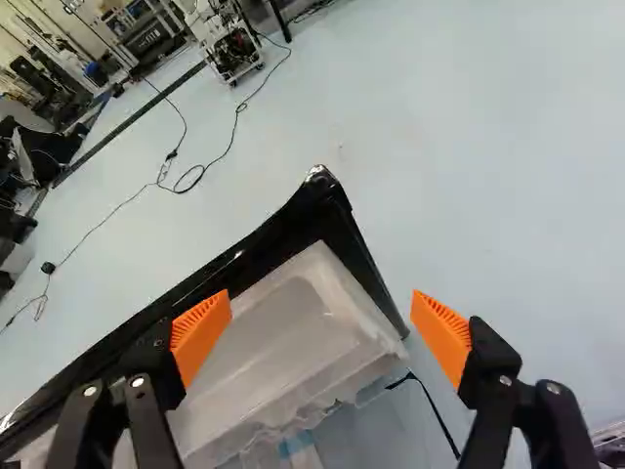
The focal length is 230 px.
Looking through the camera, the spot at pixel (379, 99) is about 1.5 m away.
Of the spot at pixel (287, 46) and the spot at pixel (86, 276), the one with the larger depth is the spot at pixel (287, 46).
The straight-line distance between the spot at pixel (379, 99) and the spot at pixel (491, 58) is 0.7 m.
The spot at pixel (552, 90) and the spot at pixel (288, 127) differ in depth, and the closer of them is the spot at pixel (552, 90).
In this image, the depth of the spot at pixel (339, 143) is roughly 1.5 m.
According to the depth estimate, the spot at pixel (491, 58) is 1.3 m from the camera.
